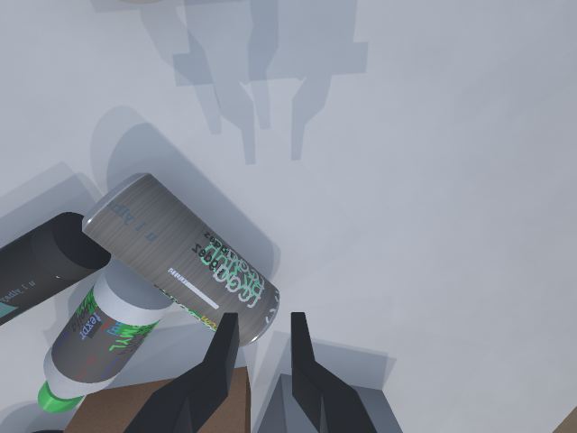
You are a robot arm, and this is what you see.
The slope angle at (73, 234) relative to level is 90 deg.
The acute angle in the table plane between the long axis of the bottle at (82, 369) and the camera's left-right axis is 51 deg.
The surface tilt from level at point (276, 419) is 90 deg.
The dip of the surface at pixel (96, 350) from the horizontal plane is 4 deg.
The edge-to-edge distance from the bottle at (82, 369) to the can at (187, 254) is 0.4 centimeters.
